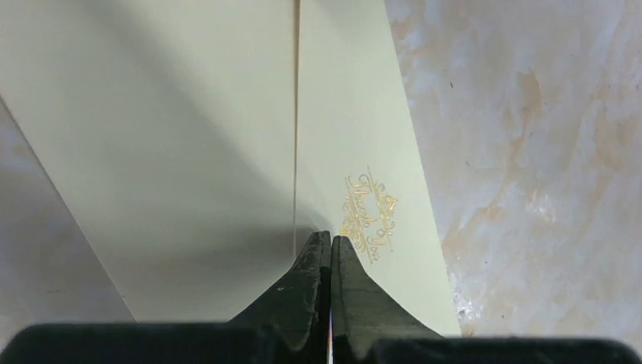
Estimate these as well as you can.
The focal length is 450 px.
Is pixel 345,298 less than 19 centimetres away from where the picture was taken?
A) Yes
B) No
A)
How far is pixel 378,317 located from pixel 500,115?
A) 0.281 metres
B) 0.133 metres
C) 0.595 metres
B)
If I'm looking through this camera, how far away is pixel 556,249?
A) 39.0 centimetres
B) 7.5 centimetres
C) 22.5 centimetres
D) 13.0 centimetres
C)
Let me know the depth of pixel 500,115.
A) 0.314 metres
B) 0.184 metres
B)
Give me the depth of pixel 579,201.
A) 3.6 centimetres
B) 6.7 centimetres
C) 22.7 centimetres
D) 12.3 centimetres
C)
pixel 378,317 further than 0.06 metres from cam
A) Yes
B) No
A)
